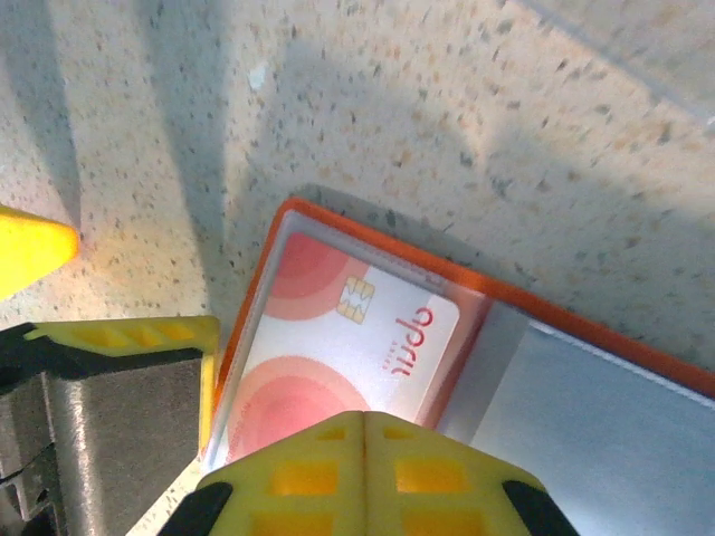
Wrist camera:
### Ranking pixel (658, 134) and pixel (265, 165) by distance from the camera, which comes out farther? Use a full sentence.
Of the two, pixel (658, 134) and pixel (265, 165), the farther is pixel (265, 165).

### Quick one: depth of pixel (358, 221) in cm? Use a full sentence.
The distance between the lens and pixel (358, 221) is 13.4cm.

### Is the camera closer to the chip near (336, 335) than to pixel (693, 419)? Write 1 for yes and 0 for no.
0

